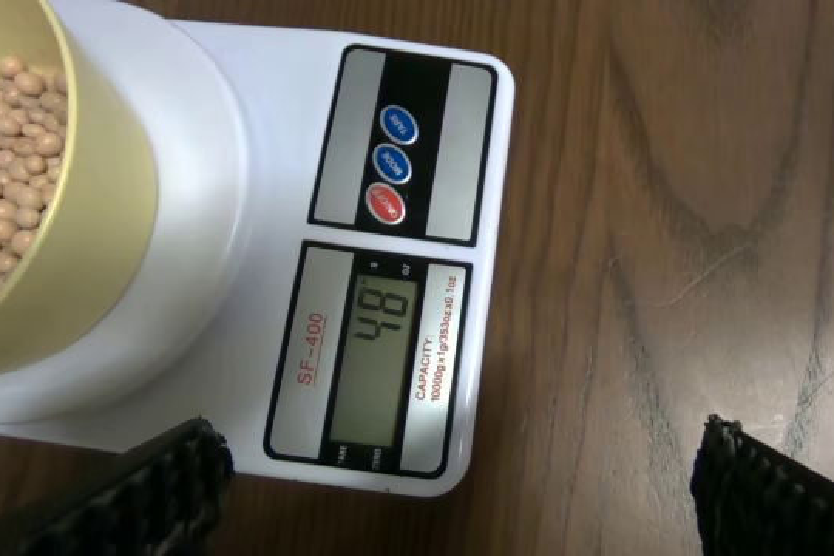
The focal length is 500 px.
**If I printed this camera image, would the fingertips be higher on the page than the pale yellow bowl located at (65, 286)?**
No.

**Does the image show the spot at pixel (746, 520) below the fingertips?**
Yes.

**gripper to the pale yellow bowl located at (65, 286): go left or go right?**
Pretty sure it's left.

